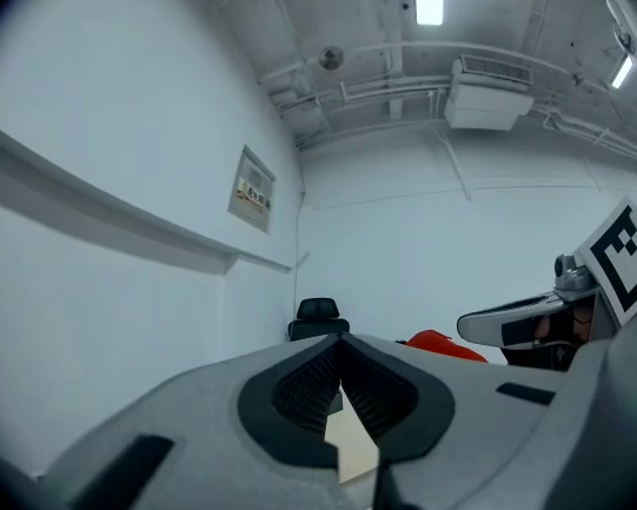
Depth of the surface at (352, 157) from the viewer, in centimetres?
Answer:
about 190.1cm
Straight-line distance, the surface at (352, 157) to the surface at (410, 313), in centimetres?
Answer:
about 178.0cm
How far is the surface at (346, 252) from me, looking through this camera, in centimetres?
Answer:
about 163.1cm
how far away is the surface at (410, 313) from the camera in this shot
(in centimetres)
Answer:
about 131.0cm
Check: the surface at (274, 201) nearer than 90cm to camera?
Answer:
no
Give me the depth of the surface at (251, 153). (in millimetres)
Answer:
about 1245mm
